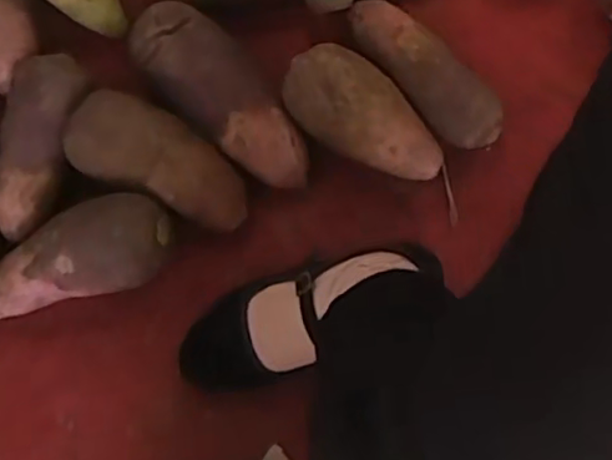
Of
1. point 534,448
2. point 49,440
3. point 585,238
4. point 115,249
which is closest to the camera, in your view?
point 534,448

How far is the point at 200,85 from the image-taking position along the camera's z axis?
0.672m

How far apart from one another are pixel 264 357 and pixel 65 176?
0.247 m

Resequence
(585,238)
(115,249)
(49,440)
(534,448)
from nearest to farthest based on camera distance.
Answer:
(534,448) → (585,238) → (115,249) → (49,440)

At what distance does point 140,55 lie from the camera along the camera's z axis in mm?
670

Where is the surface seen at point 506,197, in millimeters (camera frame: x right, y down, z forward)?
(192, -31, 688)

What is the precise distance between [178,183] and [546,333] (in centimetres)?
40.1

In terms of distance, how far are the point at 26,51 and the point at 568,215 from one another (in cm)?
55.2

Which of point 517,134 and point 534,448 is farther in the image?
point 517,134

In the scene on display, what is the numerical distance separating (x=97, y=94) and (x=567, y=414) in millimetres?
506

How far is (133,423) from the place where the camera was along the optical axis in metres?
0.702

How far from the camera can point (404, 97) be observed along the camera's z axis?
65.2cm

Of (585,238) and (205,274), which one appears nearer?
(585,238)

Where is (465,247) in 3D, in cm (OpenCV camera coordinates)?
(15.2, 1.7, 69.3)

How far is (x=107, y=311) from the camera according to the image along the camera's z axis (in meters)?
0.710

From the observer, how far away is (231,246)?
2.310ft

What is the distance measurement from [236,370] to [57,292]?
0.169m

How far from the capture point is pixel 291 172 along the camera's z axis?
67.3 cm

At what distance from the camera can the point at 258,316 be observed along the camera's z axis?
2.110 ft

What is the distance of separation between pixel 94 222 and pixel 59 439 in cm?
21.1

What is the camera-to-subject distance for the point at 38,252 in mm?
651

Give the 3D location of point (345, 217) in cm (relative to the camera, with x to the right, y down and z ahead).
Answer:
(3.9, -1.2, 70.4)

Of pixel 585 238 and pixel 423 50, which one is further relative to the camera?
pixel 423 50
